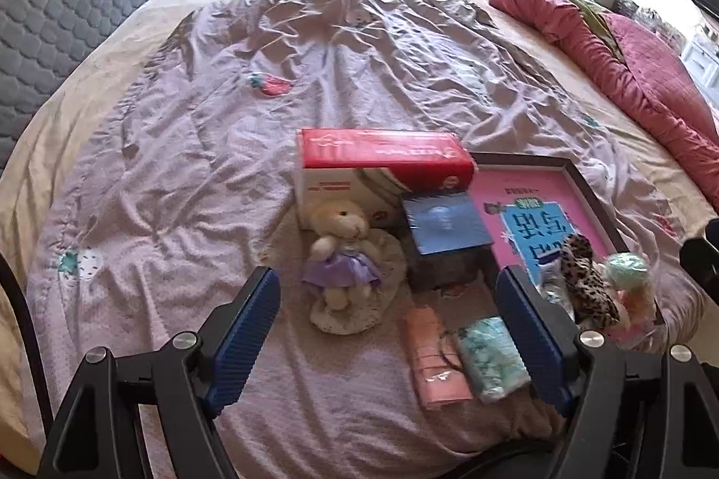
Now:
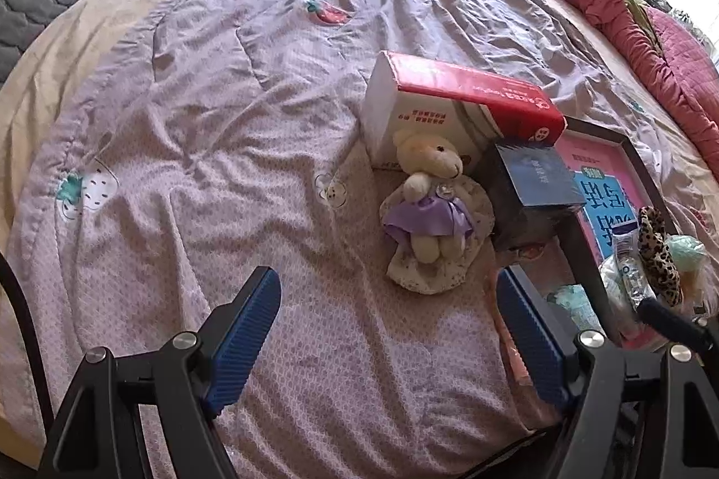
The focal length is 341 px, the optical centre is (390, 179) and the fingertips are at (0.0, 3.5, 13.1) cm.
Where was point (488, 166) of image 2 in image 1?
[400, 219]
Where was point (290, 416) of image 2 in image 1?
[232, 429]
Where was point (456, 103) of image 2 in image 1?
[357, 171]
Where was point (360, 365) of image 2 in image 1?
[287, 391]
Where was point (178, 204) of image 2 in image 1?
[148, 272]
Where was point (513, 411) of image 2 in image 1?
[428, 432]
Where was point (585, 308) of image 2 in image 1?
[499, 339]
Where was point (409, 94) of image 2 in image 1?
[313, 170]
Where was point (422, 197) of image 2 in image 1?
[328, 256]
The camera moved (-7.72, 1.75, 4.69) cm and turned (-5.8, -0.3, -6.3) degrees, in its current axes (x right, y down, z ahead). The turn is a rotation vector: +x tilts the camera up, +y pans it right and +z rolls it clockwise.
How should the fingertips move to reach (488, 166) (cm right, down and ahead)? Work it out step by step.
Same point in image 1: (400, 219)
Lens distortion: small
With the camera's turn undone = (400, 219) rotated by (5.8, 0.3, 6.3) degrees = (399, 185)
Shift in x = 399 - 488 = -89 px
Pixels from centre = 399 - 390 = 9 px
Depth = (focal length * move right - pixels from centre * move ahead) / shift = (341 * (-7.72) - 9 * 4.69) / (-89) = (-2632.52 - 42.21) / (-89) = -2674.73 / (-89) = 30.1 cm
Right of the camera ≈ 8.8 cm
Down from the camera ≈ -1.2 cm
From the fingertips = (right, down, depth) - fingertips = (8.8, -1.2, 30.1) - (0.0, 3.5, 13.1) = (8.8, -4.7, 17.0) cm
Between the fingers? no
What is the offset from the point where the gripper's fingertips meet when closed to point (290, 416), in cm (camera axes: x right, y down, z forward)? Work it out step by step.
Same point in image 1: (232, 429)
Lens distortion: too large to triangulate
Depth ≈ 15.4 cm
Right of the camera ≈ -5.7 cm
Down from the camera ≈ 13.5 cm
From the fingertips = (right, down, depth) - fingertips = (-5.7, 13.5, 15.4) - (0.0, 3.5, 13.1) = (-5.7, 10.0, 2.3) cm
Between the fingers? no
